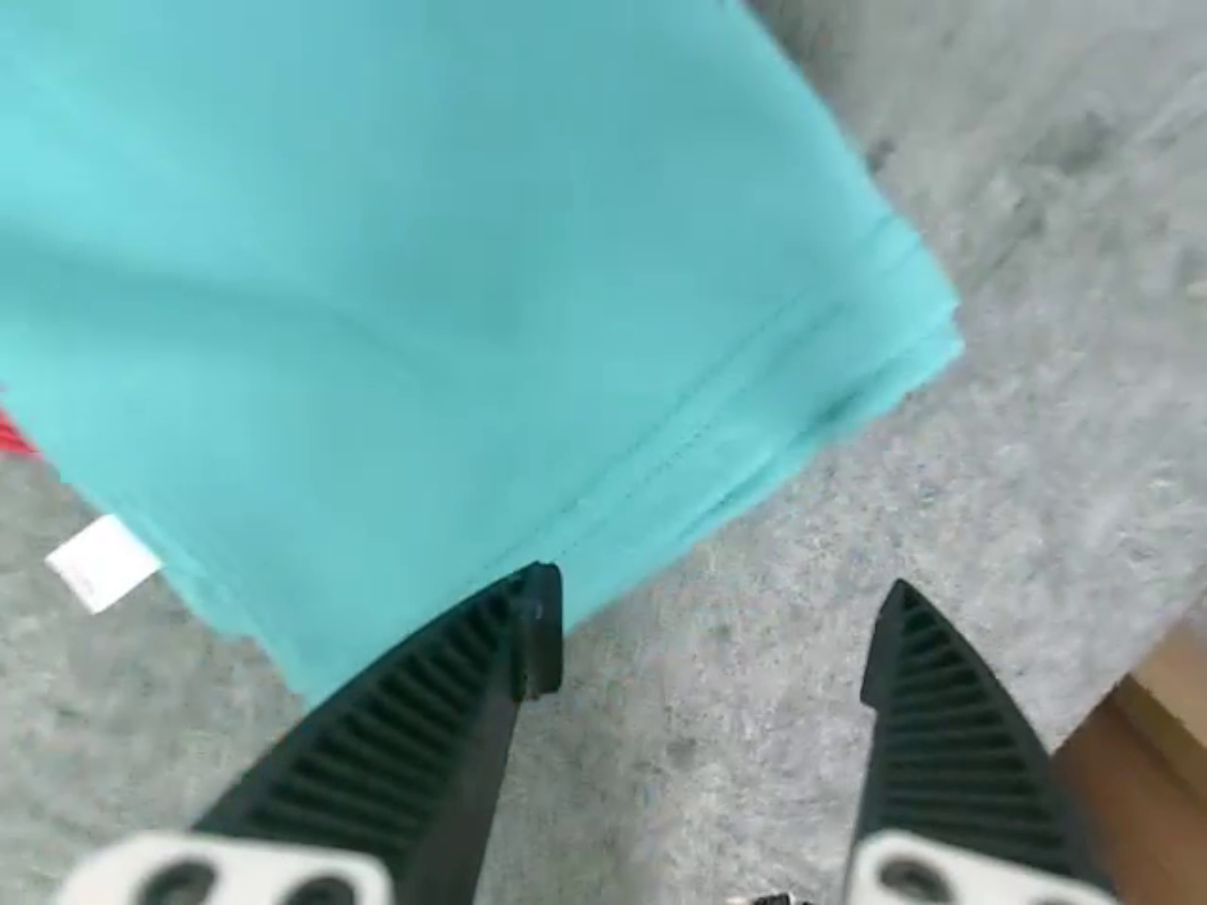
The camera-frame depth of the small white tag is 16cm.
